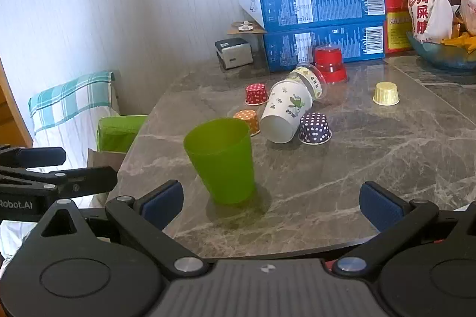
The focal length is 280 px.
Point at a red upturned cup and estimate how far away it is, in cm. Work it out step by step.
Position in the image: (330, 65)
Edges: (327, 45), (333, 82)
Size in pixels = sqrt((333 - 327)^2 + (82 - 45)^2) = 37 px
True size: about 7.9 cm
Distance from the camera = focal length * true size / size in pixels = 280 * 7.9 / 37 = 59.8 cm
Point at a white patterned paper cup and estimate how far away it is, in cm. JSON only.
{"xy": [286, 111], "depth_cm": 38.6}
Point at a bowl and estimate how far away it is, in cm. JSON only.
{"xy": [452, 53], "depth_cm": 47.9}
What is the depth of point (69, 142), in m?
0.84
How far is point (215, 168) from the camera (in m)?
0.28
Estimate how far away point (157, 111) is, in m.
0.59
